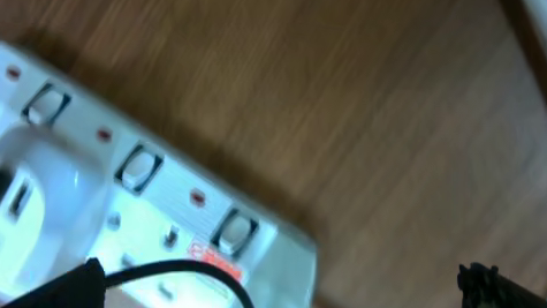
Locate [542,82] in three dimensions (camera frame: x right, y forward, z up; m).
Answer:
(0.129, 0.173, 0.034)

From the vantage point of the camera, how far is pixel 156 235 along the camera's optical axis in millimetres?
175

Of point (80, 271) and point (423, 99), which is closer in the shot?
point (80, 271)

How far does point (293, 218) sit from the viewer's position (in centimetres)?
19.3

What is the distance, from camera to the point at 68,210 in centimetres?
15.1

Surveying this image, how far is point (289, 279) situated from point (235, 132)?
0.251 feet

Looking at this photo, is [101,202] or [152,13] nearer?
[101,202]

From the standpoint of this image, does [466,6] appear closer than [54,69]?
Yes

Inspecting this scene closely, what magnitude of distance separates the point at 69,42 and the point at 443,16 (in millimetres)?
193

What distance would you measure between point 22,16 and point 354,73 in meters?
0.180

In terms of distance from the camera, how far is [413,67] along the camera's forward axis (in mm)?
179

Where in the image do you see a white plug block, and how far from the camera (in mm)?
[7,198], 145 mm

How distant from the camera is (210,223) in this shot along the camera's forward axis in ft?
0.571

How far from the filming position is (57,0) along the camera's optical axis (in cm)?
19.9

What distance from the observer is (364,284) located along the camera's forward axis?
0.626 ft

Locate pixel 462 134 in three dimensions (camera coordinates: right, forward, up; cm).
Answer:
(9.2, 17.9, 1.0)

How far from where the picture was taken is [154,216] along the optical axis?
174mm

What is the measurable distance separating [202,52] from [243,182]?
0.070m

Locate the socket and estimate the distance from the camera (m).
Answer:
(138,188), 0.176 m
